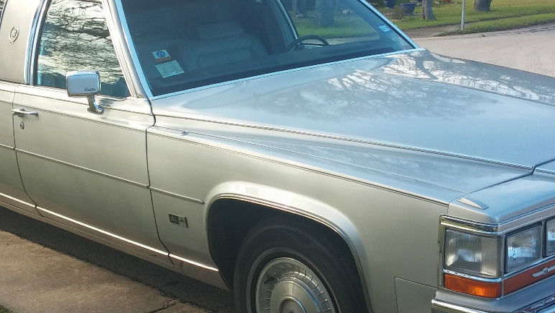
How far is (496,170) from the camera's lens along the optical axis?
3210 mm

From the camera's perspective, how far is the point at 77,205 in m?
4.72

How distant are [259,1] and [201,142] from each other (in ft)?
4.30

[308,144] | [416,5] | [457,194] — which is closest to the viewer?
[457,194]

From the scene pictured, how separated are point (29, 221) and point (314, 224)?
3.52 meters

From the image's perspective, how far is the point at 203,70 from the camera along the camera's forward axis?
4.51 meters

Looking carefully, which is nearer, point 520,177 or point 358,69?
point 520,177

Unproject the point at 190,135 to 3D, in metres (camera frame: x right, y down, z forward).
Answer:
(-0.38, -0.09, 3.96)

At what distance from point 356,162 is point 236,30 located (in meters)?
1.61

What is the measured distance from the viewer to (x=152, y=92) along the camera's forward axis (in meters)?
4.30

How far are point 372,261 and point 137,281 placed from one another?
7.62 ft

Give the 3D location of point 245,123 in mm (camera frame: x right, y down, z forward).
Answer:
(-137, -137, 3844)

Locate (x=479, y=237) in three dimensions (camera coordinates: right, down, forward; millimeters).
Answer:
(652, 261, 2973)

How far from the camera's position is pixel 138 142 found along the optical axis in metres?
4.19

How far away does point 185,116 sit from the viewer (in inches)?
160

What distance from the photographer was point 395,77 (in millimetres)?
4444

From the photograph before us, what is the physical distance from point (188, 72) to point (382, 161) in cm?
146

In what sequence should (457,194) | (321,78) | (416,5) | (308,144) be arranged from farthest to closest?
(416,5), (321,78), (308,144), (457,194)

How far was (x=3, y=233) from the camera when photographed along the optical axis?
6.20 meters

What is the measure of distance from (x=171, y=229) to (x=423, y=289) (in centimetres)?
142

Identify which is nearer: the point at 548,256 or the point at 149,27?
the point at 548,256

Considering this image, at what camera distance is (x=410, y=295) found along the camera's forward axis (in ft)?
10.4

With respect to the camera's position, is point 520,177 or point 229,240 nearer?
point 520,177
